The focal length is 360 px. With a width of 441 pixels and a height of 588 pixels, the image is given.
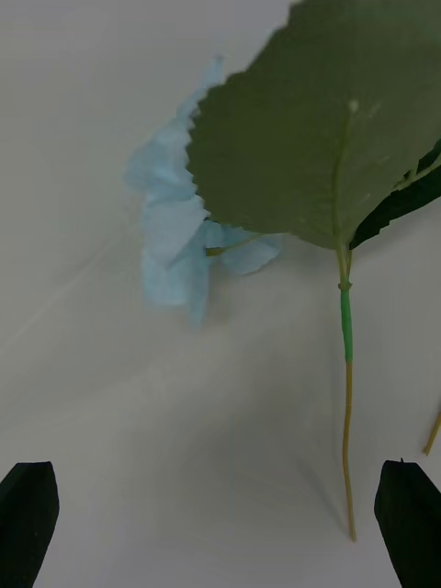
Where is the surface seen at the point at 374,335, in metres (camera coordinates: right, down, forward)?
(0.095, 0.025, 0.219)

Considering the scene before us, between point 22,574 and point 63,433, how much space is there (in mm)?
114

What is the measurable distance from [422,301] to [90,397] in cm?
20.4

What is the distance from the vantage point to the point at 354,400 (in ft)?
0.722

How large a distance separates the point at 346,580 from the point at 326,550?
28 mm

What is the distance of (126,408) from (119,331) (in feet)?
0.137

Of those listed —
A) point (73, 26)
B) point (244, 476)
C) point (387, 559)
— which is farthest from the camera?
point (387, 559)

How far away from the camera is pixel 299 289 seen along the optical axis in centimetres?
20.6

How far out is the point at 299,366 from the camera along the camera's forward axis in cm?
21.0

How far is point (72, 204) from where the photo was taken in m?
0.177

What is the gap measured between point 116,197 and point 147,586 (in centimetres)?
21.6

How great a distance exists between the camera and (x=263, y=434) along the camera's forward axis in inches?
8.22

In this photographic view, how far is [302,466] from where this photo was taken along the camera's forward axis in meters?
0.216

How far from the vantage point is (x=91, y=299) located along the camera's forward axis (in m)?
0.182

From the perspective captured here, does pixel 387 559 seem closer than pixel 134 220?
No

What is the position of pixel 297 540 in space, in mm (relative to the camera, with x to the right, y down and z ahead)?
(48, 152, 220)

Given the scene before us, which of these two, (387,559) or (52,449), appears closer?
(52,449)

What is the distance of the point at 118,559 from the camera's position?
0.197 metres

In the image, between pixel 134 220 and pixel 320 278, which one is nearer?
pixel 134 220

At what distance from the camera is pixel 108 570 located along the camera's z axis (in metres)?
0.196

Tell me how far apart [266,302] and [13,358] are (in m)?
0.134

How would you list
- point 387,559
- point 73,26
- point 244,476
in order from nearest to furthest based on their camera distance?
point 73,26 < point 244,476 < point 387,559

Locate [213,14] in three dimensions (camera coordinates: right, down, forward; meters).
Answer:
(-0.003, -0.144, 0.183)
